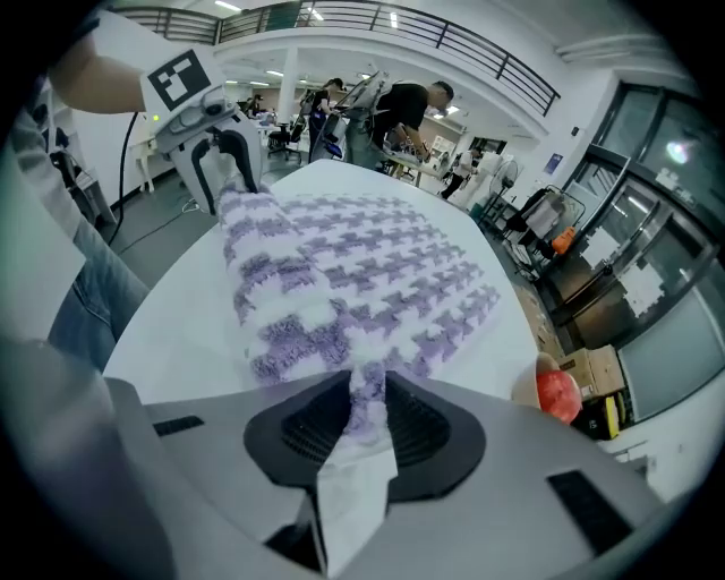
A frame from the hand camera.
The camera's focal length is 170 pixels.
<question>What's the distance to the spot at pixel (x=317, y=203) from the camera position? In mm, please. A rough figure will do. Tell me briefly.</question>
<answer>322 mm or so.</answer>
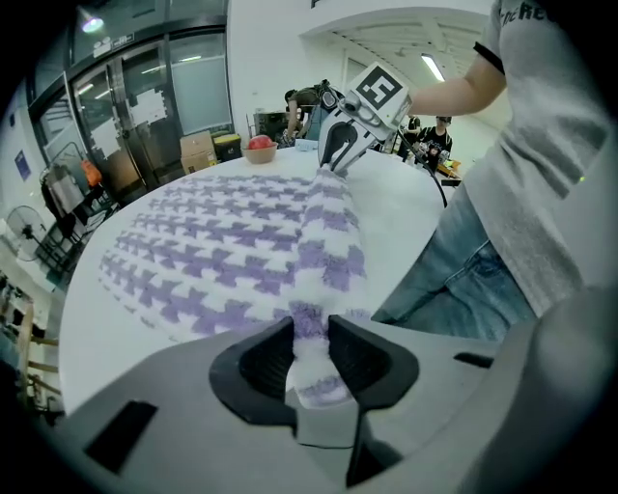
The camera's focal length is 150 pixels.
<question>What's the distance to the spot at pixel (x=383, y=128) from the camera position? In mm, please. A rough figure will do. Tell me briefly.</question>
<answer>186 mm or so.</answer>
